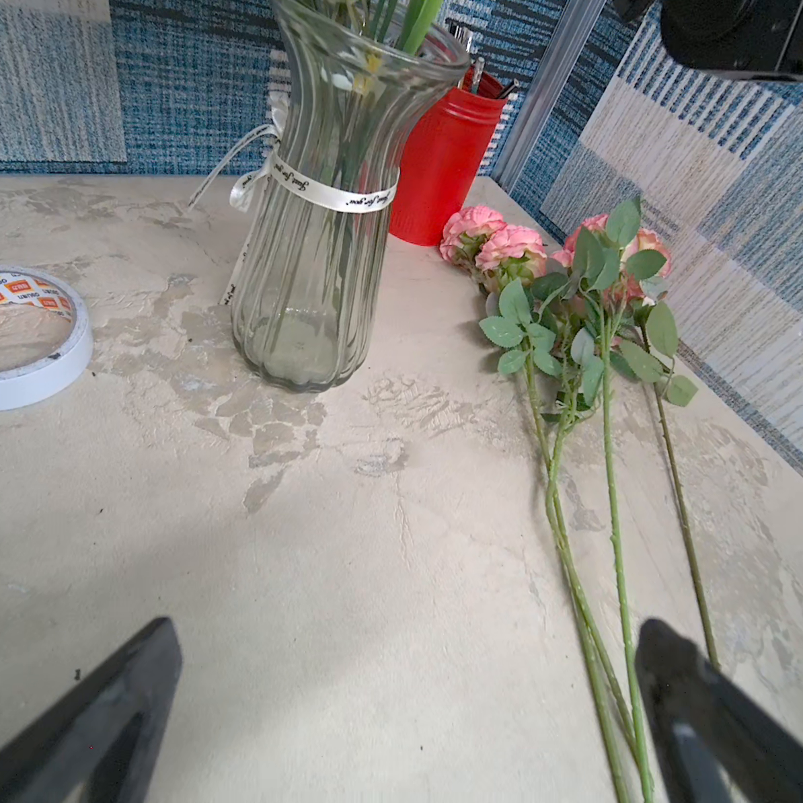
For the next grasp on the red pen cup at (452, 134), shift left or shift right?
right
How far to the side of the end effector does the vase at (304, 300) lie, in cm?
left: 6.6
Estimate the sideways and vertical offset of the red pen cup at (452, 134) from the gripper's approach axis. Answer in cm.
right: 4.1 / up: 9.5
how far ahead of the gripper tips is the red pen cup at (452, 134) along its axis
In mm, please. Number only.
434
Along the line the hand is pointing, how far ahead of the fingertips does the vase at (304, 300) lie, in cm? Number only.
21.1
